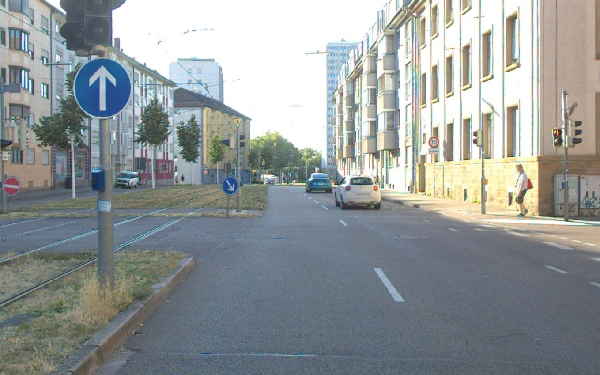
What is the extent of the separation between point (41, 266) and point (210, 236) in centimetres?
572

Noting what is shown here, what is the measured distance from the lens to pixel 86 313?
6.53 meters

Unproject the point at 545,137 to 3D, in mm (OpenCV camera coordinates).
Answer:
(8679, -1703, 25293)

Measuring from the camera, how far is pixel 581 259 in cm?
1296

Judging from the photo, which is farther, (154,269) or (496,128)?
(496,128)

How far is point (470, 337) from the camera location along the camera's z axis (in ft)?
22.3

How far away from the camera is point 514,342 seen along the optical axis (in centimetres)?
669

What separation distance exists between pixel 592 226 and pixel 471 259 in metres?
9.41

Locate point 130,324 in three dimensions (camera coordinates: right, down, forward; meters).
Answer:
(-1.59, 1.23, 6.71)

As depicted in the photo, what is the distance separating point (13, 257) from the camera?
40.1ft

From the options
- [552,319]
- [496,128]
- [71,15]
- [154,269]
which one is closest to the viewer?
[71,15]

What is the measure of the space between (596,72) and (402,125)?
25.3 meters

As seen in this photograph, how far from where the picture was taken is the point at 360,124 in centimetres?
7444

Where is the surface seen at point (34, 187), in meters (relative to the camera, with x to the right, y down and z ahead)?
(-22.14, -0.03, 59.35)

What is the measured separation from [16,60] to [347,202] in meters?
35.2

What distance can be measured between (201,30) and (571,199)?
13809 mm

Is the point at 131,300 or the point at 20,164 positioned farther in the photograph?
the point at 20,164

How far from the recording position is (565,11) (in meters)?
25.1

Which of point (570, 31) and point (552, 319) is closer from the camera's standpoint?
point (552, 319)

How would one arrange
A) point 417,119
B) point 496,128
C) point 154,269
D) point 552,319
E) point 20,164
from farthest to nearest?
point 20,164, point 417,119, point 496,128, point 154,269, point 552,319

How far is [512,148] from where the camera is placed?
28.7 m

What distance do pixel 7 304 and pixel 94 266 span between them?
3172 mm

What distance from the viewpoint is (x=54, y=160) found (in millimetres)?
64480
